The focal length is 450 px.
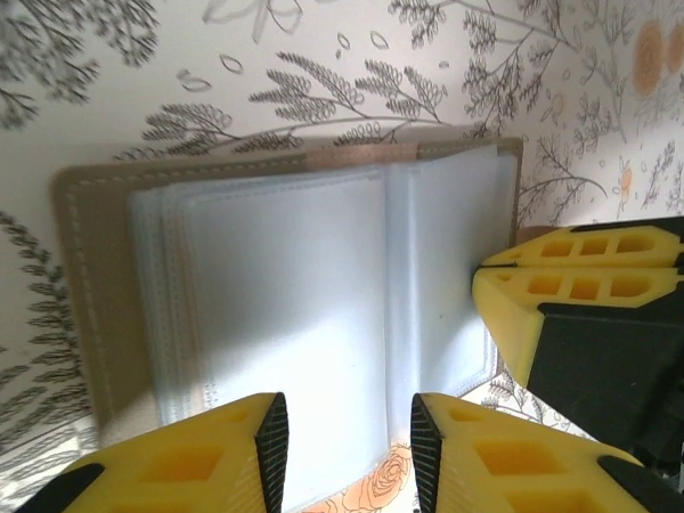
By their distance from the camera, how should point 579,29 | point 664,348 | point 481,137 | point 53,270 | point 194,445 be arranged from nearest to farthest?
point 194,445
point 53,270
point 664,348
point 481,137
point 579,29

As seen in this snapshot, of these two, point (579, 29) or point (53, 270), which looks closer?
point (53, 270)

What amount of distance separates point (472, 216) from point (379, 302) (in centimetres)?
5.1

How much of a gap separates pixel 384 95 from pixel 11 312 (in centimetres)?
10.9

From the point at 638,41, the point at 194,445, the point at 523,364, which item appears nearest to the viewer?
the point at 194,445

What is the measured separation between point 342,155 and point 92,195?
6.5 cm

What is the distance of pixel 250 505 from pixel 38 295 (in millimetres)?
61

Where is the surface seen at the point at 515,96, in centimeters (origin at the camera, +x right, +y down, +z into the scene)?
(6.9, -6.3, 17.4)

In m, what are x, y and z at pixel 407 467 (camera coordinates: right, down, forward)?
(0.026, 0.085, 0.179)

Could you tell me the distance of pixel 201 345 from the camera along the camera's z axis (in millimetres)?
109

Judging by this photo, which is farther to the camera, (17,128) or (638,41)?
(638,41)

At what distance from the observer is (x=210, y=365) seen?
111mm

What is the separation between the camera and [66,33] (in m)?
0.084

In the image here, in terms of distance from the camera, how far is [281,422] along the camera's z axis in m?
0.089

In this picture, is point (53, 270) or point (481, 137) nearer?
point (53, 270)

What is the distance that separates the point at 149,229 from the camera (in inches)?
3.83

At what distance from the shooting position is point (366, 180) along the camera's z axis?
129 mm

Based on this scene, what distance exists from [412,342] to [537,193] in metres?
0.096

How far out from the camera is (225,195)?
104 millimetres

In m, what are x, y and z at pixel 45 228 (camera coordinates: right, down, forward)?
(-0.059, -0.006, 0.088)

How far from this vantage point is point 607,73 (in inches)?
8.50

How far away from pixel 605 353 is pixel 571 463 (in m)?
0.076

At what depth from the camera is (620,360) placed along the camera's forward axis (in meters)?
0.122
